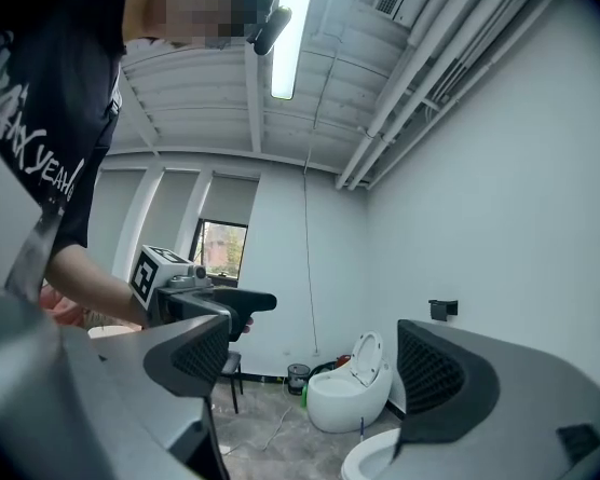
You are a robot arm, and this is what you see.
Could you estimate how far the spot at pixel column 376, row 313 is from the camera?
Answer:
The distance between the lens and the spot at pixel column 376, row 313 is 163.6 cm.
I need to know which of the spot at pixel column 350, row 326 and the spot at pixel column 346, row 386 is farther from the camera.
Answer:
Measured from the camera, the farther of the spot at pixel column 350, row 326 and the spot at pixel column 346, row 386 is the spot at pixel column 350, row 326.
Where along the depth axis is the spot at pixel column 422, row 269, counting from the camera?
Answer:
The scene depth at the spot at pixel column 422, row 269 is 112.4 cm.
Give the depth of the spot at pixel column 432, row 262 relative to the camera.
Answer:
The spot at pixel column 432, row 262 lies at roughly 103.7 cm from the camera.
How much distance separates the camera from the spot at pixel column 362, row 148?
Answer:
The distance from the camera to the spot at pixel column 362, row 148 is 147.4 cm.
What's the camera's distance to the spot at pixel column 433, row 221?
Answer:
The spot at pixel column 433, row 221 has a depth from the camera of 107.5 cm.
how far away is the spot at pixel column 432, row 262 from the spot at pixel column 376, row 313
Answer:
Taking depth into account, the spot at pixel column 376, row 313 and the spot at pixel column 432, row 262 are 90.8 cm apart.
Say how far the spot at pixel column 422, row 269 is from the spot at pixel column 346, row 386.
Answer:
The segment joining the spot at pixel column 422, row 269 and the spot at pixel column 346, row 386 has a length of 115.5 cm.
